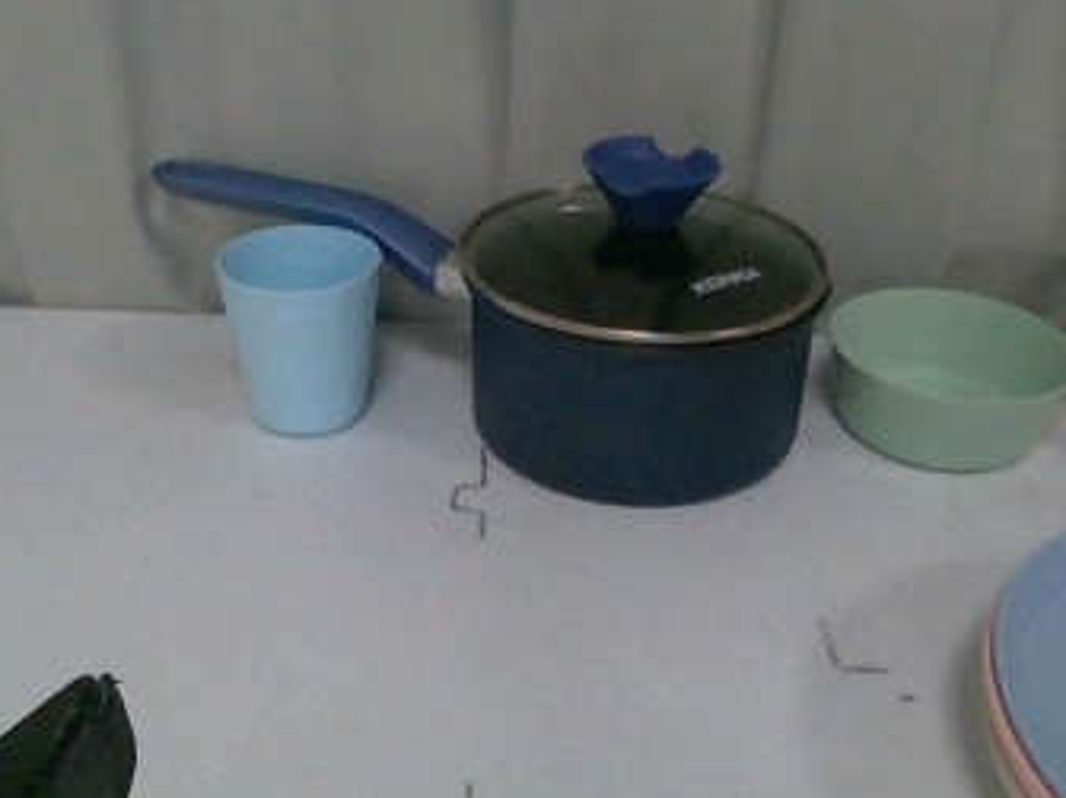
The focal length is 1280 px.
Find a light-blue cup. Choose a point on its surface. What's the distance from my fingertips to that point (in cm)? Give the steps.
Where the fingertips would meet: at (617, 689), depth ~ 10.2 cm
Light-blue cup: at (297, 284), depth ~ 62.8 cm
Ahead = object depth - fingertip depth = 62.8 - 10.2 = 52.6 cm
Right of the fingertips ~ -11.2 cm
Down from the fingertips ~ -8.9 cm
Straight-line distance = sqrt(ahead**2 + right**2 + down**2) = sqrt(52.6**2 + (-11.2)**2 + (-8.9)**2) = 54.5 cm
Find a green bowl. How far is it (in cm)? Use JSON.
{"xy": [911, 402], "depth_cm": 58.7}
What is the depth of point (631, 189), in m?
0.556
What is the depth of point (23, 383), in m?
0.656
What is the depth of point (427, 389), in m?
0.658
